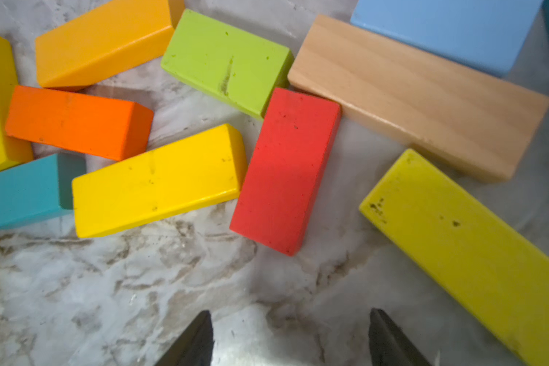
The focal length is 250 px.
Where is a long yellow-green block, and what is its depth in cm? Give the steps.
Pixel: (496, 269)
Edges: (480, 322), (538, 249)
Span in pixels = √((538 - 480)² + (322 - 249)²) = 93 px
Real span ≈ 2.8 cm
Distance from the camera = focal length · real span / span in pixels = 250 · 2.8 / 93 = 7.5 cm
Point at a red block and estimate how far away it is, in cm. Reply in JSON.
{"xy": [286, 170], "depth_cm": 10.0}
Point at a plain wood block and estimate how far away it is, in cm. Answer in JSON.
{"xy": [417, 94], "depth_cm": 9.1}
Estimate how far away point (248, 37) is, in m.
0.109
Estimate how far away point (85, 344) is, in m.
0.133
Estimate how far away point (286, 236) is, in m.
0.098
